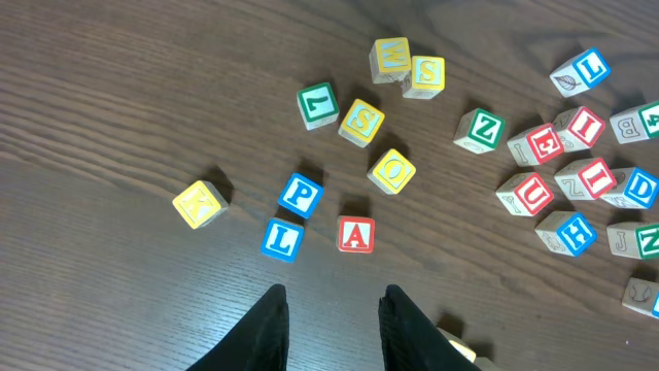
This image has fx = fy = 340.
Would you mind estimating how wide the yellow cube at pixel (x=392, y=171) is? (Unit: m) 0.032 meters
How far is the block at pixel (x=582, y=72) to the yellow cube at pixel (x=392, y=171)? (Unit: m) 0.208 meters
